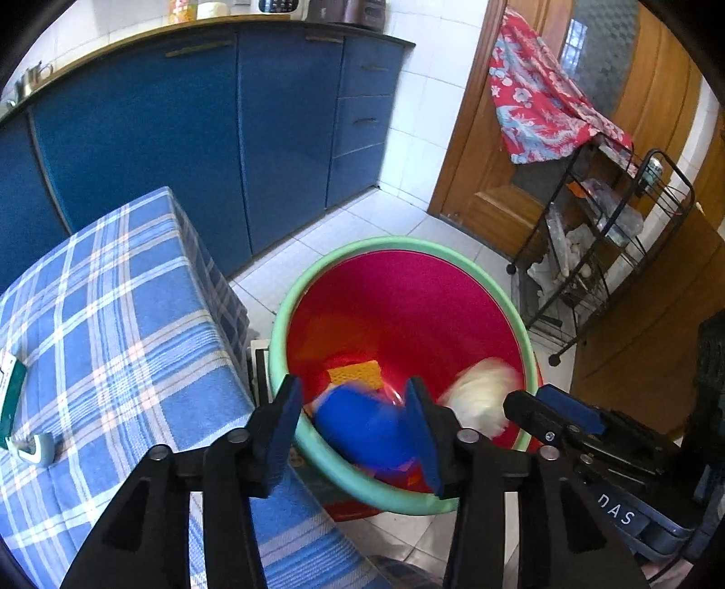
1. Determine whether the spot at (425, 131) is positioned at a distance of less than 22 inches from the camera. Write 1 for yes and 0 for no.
0
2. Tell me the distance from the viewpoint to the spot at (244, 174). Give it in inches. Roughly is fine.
26 inches
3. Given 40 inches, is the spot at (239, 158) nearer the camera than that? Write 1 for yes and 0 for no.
1
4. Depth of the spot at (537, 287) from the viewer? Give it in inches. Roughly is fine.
36 inches
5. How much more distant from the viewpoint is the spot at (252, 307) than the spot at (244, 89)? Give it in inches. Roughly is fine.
14 inches
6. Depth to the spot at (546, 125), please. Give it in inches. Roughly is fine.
24 inches
